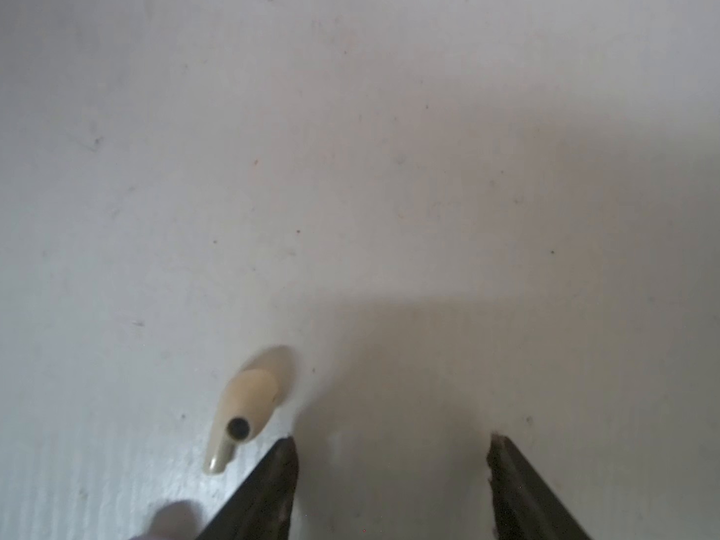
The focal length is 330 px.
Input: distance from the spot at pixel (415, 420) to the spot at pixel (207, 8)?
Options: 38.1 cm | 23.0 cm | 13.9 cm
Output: 13.9 cm
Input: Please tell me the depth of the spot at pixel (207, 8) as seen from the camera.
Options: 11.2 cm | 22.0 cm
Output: 11.2 cm
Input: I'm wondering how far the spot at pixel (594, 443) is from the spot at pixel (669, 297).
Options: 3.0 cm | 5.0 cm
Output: 5.0 cm
